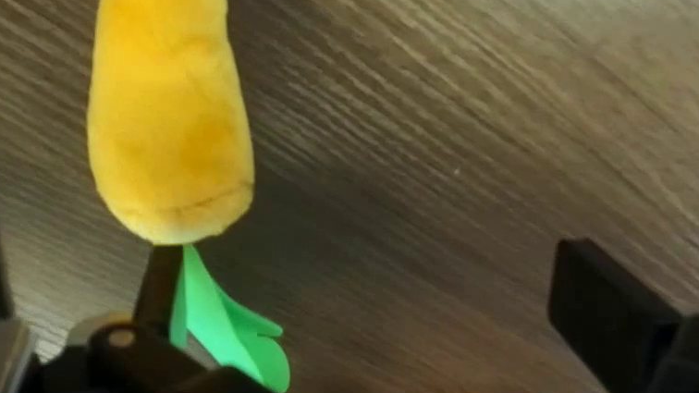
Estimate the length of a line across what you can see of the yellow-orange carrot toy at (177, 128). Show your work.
Real size ≈ 3.9 cm
Edges: (87, 143), (248, 118)
Apparent size = √((248 − 87)² + (143 − 118)²) = 163 px
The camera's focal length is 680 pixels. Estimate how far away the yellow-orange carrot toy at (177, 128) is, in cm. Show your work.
Depth = focal length × real size ÷ apparent size = 680 × 3.9 ÷ 163 = 16.3 cm
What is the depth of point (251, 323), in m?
0.192
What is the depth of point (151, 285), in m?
0.133
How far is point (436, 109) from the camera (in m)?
0.194
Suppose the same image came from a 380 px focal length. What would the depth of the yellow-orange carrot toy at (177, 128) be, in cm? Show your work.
Depth = focal length × real size ÷ apparent size = 380 × 3.9 ÷ 163 = 9.1 cm
